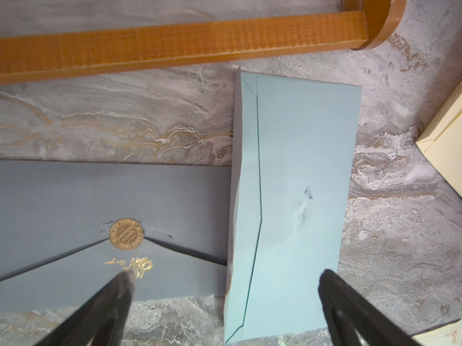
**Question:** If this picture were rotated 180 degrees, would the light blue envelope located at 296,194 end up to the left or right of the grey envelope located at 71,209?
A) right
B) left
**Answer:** B

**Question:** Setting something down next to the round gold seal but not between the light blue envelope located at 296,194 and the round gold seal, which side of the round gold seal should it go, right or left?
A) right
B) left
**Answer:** B

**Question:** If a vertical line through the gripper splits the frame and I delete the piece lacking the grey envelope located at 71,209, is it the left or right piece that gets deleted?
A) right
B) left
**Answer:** A

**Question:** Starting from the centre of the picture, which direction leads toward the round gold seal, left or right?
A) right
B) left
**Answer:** B

